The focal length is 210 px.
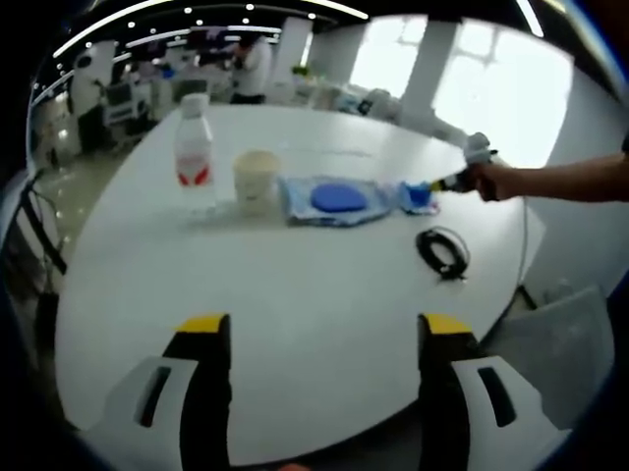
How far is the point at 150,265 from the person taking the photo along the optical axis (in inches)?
7.57

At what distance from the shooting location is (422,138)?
1212 mm

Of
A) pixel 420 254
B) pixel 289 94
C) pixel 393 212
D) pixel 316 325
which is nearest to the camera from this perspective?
pixel 316 325

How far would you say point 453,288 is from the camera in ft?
0.922

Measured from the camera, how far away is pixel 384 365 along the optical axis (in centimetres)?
18.0

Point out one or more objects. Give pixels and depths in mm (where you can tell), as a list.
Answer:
- coiled black cable (443, 251)
- pale paper cup (257, 179): 253 mm
- clear water bottle (194, 152)

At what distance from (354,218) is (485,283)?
11.52 inches

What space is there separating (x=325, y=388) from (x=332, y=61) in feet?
18.946

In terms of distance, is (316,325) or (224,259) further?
(224,259)

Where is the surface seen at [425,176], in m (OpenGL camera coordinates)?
(0.340, 0.182, -0.623)

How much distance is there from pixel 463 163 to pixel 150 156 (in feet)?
5.122

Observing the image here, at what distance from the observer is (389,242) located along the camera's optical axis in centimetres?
32.7

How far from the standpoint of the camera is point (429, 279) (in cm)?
28.6

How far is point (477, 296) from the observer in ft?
0.907

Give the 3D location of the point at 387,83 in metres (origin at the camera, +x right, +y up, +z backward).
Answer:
(1.151, 2.615, -2.920)

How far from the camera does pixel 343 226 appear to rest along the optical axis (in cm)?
33.1

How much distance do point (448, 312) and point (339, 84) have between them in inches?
144.99

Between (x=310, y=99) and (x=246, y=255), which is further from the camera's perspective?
(x=310, y=99)
